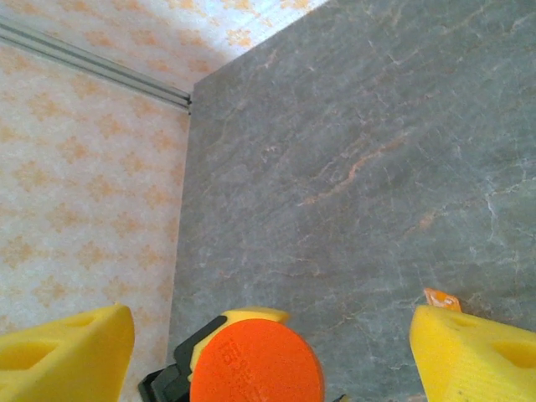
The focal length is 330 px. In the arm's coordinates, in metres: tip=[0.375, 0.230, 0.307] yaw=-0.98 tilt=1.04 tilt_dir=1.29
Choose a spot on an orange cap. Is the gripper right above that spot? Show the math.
Orange cap: at (255, 360)
Where the gripper would land: (517, 296)
Error right in the picture ≈ -0.032 m
Error up in the picture ≈ -0.018 m
Picture right, in the arm's axes = (cos(yaw), sin(yaw)) = (cos(-0.98), sin(-0.98)) = (0.557, -0.830)
Picture up, in the arm's axes = (-sin(yaw), cos(yaw)) = (0.830, 0.557)
Move = error right · picture right + error up · picture up = -0.032 · (0.557, -0.830) + (-0.018) · (0.830, 0.557) = (-0.033, 0.017) m
Target = tip + move = (0.375, 0.230) + (-0.033, 0.017) = (0.342, 0.247) m
Length of the move = √((-0.033)² + 0.017²) = 0.037 m
Lined up (within 0.02 m)? 0.037 ≥ 0.02, so no
